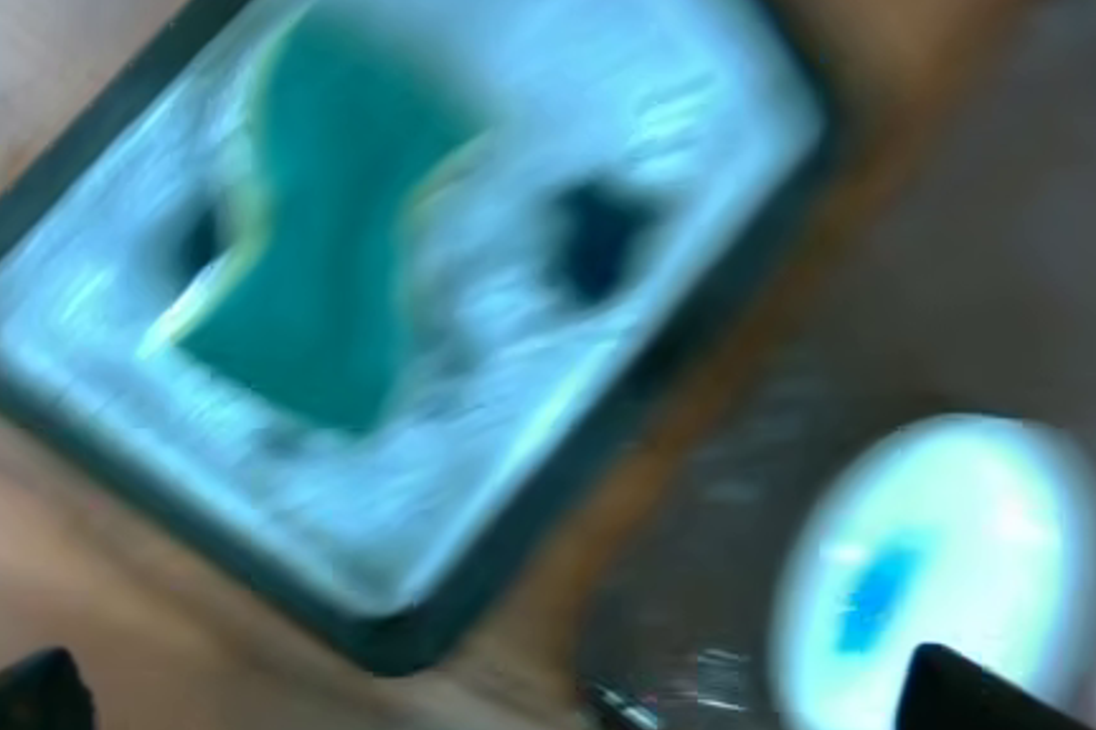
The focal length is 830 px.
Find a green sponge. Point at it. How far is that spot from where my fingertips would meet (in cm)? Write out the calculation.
Where the fingertips would meet: at (488, 690), depth: about 9.5 cm
Green sponge: at (295, 320), depth: about 26.6 cm
Ahead = object depth - fingertip depth = 26.6 - 9.5 = 17.1 cm
Right of the fingertips: about -6.4 cm
Down from the fingertips: about -5.9 cm
Straight-line distance = sqrt(ahead^2 + right^2 + down^2) = sqrt(17.1^2 + (-6.4)^2 + (-5.9)^2) = 19.2 cm
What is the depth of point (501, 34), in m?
0.273
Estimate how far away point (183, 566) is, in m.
0.271
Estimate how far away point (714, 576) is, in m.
0.348
